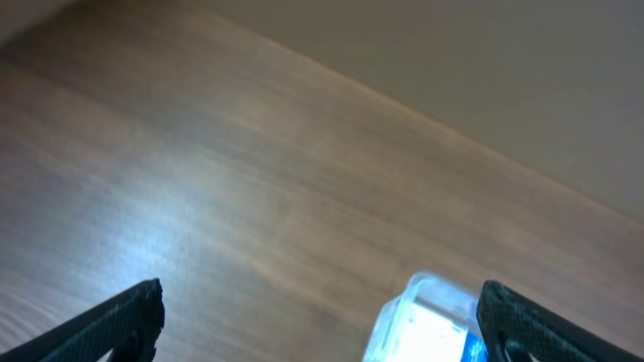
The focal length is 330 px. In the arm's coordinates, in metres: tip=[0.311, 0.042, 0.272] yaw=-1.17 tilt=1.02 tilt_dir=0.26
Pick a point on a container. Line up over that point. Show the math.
Container: at (426, 328)
Going straight down, the gripper lands at: (258, 356)
Gap right in the image ≈ 0.172 m
Gap up in the image ≈ 0.028 m
Image right, in the arm's axes = (cos(yaw), sin(yaw)) = (cos(-1.17), sin(-1.17)) = (0.390, -0.921)
Image up, in the arm's axes = (-sin(yaw), cos(yaw)) = (0.921, 0.390)
Move = gap right * image right + gap up * image up = 0.172 * (0.390, -0.921) + 0.028 * (0.921, 0.390) = (0.093, -0.147) m
New position = tip + move = (0.311, 0.042) + (0.093, -0.147) = (0.404, -0.105) m
Length of the move = sqrt(0.093^2 + (-0.147)^2) = 0.174 m
Lined up before moving (within 0.02 m)? 0.174 >= 0.02, so no
